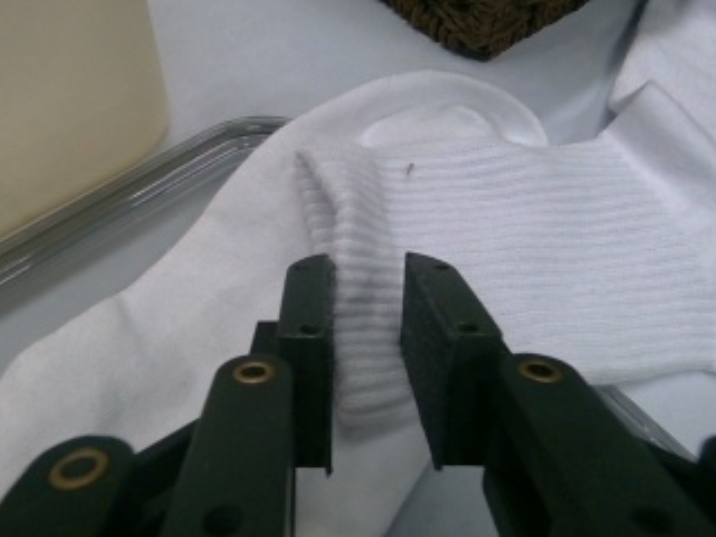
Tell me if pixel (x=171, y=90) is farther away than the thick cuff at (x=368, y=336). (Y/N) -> Y
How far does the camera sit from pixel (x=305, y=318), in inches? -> 3.0
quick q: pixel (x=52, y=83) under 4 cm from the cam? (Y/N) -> N
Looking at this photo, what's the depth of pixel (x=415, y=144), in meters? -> 0.127
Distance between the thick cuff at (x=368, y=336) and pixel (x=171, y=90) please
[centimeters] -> 12.4
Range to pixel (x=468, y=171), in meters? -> 0.125
